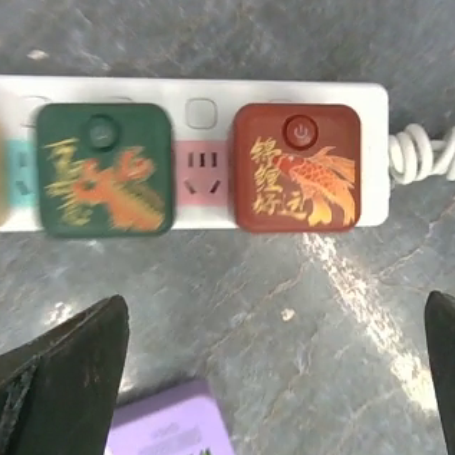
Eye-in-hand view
Wiping the photo from its right edge toward its left edge, which gets reached sooner, the green plug located at [105, 167] or the white power strip?
[1] the green plug [2] the white power strip
=> 2
If a vertical line swept across the image from right to left, which would it hit last: the white power strip or the green plug located at [105, 167]?
[1] the white power strip [2] the green plug
=> 2
